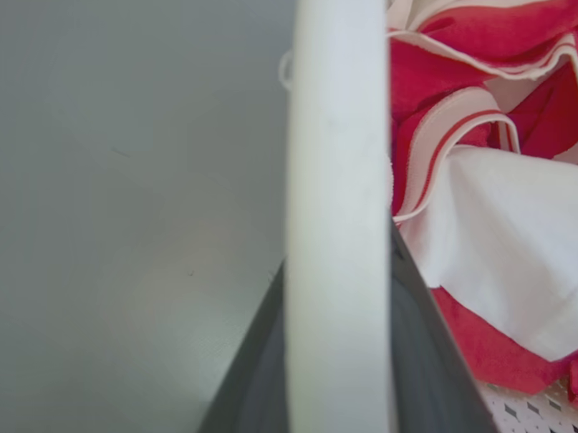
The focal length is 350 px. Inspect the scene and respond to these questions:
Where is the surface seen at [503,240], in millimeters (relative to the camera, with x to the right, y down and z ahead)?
(86, 10, 132)

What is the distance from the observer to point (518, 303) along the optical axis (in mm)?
139

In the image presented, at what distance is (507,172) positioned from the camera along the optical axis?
0.130 meters

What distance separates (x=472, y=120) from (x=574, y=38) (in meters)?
0.051

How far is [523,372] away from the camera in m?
0.153

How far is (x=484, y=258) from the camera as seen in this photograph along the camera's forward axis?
14.0cm

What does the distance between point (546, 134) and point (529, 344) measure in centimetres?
9.8

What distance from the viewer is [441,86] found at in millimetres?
133

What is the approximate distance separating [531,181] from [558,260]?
0.033 m

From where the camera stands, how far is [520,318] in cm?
14.0

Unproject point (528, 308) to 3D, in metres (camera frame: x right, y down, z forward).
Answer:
(0.100, 0.039, 0.136)

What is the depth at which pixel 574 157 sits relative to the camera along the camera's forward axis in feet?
0.480

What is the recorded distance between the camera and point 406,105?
0.457 feet

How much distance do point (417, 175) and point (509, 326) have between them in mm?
81

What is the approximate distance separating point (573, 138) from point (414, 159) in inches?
3.36

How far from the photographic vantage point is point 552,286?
0.127 metres

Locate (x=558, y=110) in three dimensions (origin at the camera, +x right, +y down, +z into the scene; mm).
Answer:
(125, -49, 143)
